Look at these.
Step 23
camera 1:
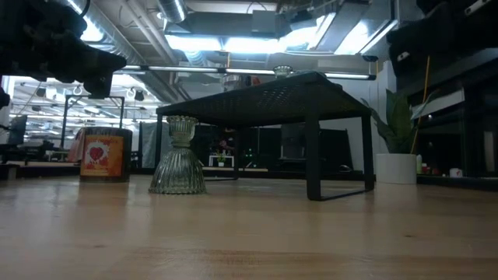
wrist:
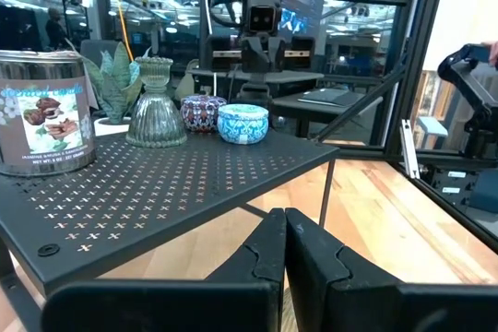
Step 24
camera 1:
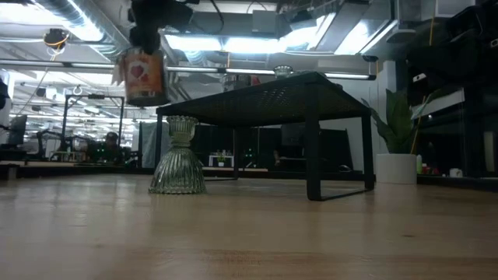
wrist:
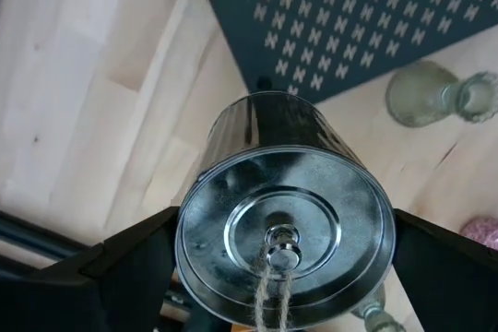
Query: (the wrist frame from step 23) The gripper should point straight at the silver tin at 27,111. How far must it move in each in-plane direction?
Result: 17.8 cm to the left, 2.1 cm up.
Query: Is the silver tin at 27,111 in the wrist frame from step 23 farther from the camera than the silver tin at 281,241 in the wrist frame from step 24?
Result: Yes.
